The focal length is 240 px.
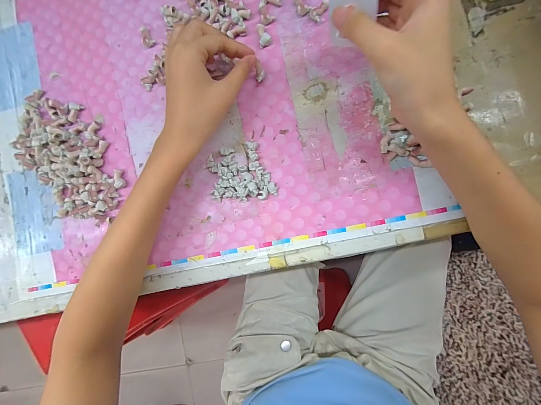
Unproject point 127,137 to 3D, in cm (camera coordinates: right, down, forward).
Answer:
(-17.3, -7.9, 29.5)

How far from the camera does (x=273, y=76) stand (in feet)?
0.897

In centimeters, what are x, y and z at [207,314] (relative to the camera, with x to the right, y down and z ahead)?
(-29.2, 51.6, 112.6)

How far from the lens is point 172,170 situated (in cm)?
22.6

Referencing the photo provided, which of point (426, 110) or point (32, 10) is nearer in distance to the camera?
point (426, 110)

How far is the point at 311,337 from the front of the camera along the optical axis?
45.8cm

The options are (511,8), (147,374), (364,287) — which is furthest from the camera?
(147,374)

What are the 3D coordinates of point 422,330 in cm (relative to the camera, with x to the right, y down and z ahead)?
(25.6, 21.5, 41.0)

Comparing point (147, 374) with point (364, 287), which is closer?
point (364, 287)

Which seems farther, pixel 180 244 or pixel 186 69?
pixel 180 244

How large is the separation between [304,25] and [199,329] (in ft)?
3.900

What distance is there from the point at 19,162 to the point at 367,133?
423mm

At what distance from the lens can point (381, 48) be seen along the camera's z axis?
162 mm

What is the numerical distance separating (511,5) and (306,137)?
234mm

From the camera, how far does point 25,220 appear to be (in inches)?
12.22

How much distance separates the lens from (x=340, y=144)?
0.258 m

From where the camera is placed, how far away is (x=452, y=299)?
606mm

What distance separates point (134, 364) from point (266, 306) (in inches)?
37.43

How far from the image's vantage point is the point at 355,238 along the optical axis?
10.04 inches

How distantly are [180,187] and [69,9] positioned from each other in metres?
0.282

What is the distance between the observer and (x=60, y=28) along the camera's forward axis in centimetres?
31.6

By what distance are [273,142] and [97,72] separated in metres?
0.242

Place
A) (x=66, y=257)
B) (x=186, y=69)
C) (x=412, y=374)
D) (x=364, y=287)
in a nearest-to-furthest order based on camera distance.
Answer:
(x=186, y=69) → (x=66, y=257) → (x=412, y=374) → (x=364, y=287)
